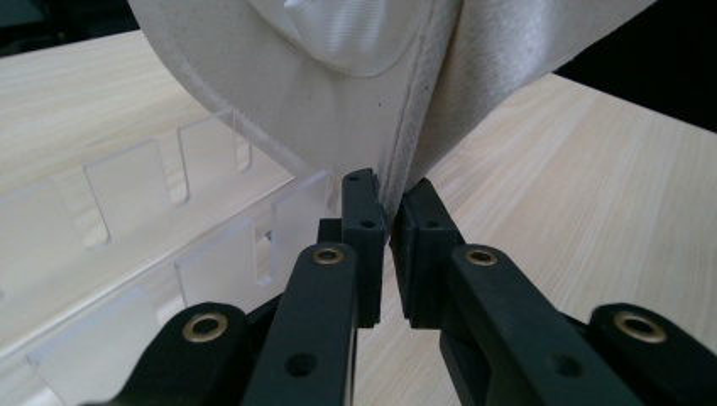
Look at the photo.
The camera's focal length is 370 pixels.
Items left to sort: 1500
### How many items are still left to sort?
1500 items.

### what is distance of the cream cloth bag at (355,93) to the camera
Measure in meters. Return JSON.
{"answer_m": 0.139}

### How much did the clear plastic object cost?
I can't tell its price from the photo.

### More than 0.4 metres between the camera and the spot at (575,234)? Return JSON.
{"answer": false}

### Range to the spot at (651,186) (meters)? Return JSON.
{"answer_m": 0.287}

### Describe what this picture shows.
A black gripper pinches a piece of cream fabric above a pale wood-grain surface, with a clear plastic slotted object on the left.

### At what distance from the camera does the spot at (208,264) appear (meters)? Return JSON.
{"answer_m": 0.127}

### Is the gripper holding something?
Yes, a piece of fabric is pinched between its jaws.

